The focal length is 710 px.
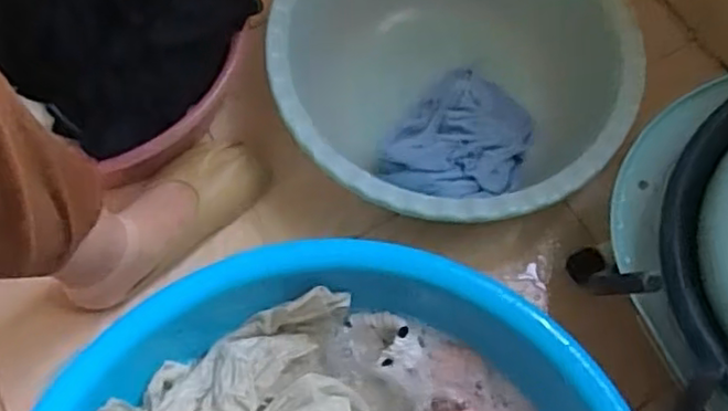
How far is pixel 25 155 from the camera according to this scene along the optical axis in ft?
1.39

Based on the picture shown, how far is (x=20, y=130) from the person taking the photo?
414 mm

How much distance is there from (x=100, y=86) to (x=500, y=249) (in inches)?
17.06

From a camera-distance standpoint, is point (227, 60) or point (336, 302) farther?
point (227, 60)

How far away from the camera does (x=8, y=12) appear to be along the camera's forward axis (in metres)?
0.65

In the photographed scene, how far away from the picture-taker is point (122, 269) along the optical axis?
67.5 cm

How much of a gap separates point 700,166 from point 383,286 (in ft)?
0.95

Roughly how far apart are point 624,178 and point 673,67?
0.956 feet

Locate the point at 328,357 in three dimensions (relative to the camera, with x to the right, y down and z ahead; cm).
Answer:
(-3.1, 13.5, 64.7)

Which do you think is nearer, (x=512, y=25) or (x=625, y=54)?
(x=625, y=54)

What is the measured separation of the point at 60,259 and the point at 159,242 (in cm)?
15.8

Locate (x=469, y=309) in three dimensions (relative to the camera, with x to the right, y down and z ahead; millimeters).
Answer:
(88, 87, 595)

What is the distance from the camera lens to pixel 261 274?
0.59m

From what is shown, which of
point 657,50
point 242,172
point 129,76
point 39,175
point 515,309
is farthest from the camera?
point 657,50

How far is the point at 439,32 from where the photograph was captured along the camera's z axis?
869 mm

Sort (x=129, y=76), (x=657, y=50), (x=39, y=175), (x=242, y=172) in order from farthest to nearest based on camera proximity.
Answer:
(x=657, y=50), (x=242, y=172), (x=129, y=76), (x=39, y=175)

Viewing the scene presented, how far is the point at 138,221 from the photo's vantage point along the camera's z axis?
709 millimetres

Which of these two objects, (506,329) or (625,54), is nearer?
(506,329)

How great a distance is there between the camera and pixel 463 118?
2.409 ft

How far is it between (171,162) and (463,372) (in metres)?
0.38

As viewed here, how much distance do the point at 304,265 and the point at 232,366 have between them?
0.11 meters

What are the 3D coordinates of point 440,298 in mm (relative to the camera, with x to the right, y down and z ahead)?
(65, 78, 601)

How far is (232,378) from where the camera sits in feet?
2.00
